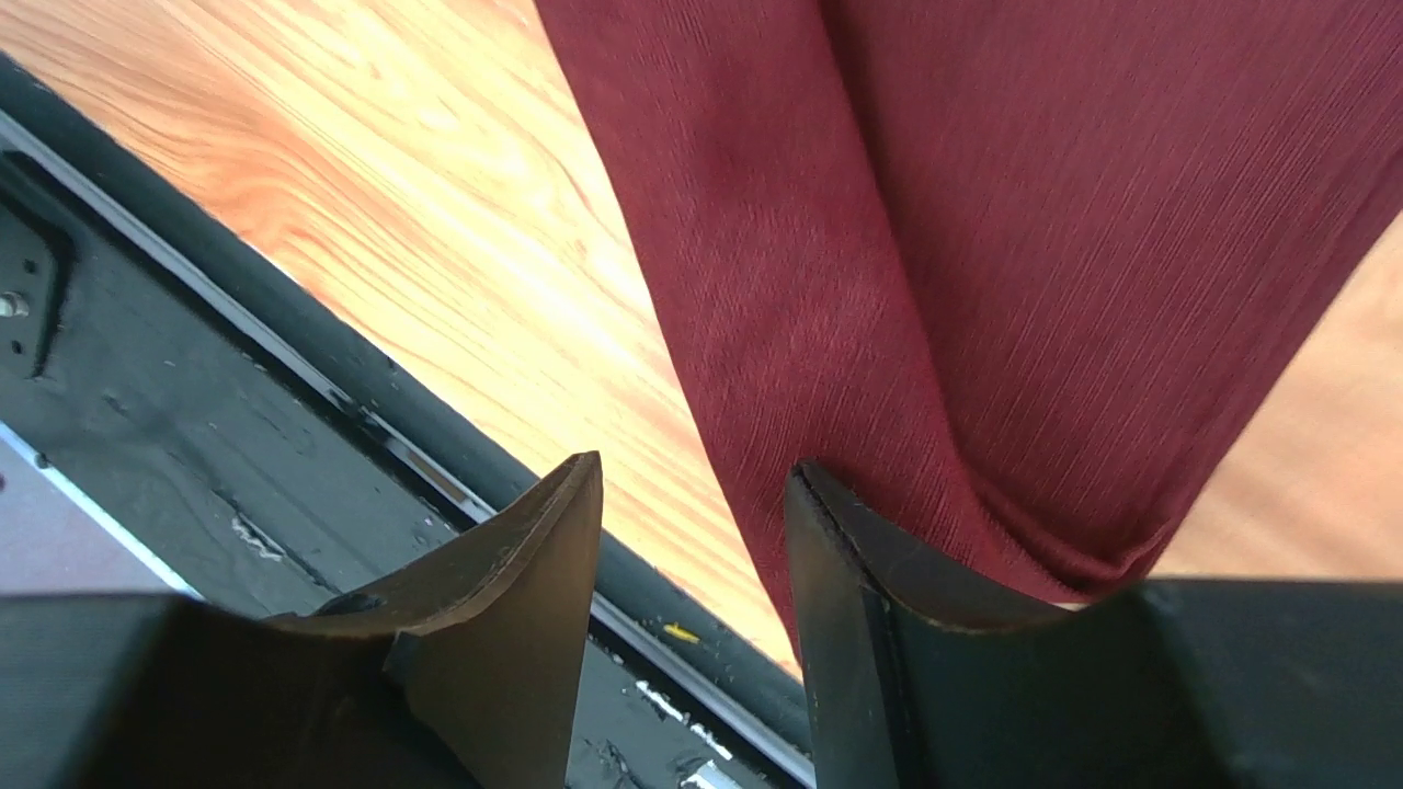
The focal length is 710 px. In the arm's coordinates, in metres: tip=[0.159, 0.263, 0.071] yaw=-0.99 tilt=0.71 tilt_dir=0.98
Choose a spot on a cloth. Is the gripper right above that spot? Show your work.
Cloth: at (1005, 215)
Going straight down, the gripper lands at: (710, 452)
Offset right in the image: about 0.061 m
Offset up in the image: about 0.052 m
Image right, in the arm's axes = (cos(yaw), sin(yaw)) = (cos(-0.99), sin(-0.99)) = (0.549, -0.836)
Image up, in the arm's axes = (-sin(yaw), cos(yaw)) = (0.836, 0.549)
Move = offset right * image right + offset up * image up = 0.061 * (0.549, -0.836) + 0.052 * (0.836, 0.549) = (0.077, -0.022) m
Goal = tip + move = (0.159, 0.263) + (0.077, -0.022) = (0.236, 0.241) m
Length of the move = sqrt(0.077^2 + (-0.022)^2) = 0.080 m
Lined up (within 0.02 m)? 0.080 >= 0.02, so no
